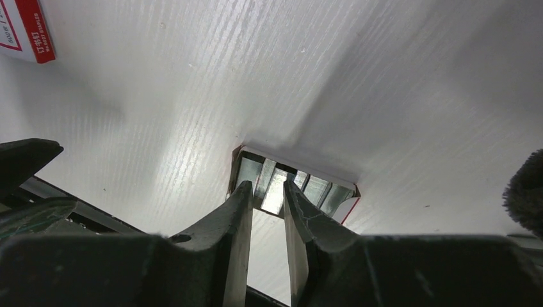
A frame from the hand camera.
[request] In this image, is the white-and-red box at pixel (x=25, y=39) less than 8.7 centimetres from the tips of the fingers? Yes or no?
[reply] No.
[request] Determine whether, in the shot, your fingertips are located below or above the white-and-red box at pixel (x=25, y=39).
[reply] Below.
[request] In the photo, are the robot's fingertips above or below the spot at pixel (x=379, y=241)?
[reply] Above.
